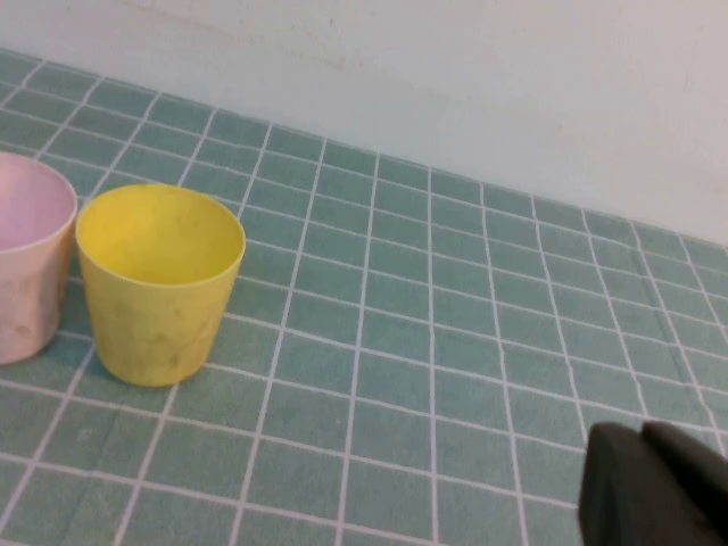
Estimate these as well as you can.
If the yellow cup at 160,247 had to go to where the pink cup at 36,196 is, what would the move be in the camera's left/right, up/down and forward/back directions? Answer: left: 52 millimeters; up: 23 millimeters; back: 25 millimeters
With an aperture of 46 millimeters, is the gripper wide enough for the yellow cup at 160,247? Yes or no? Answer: no
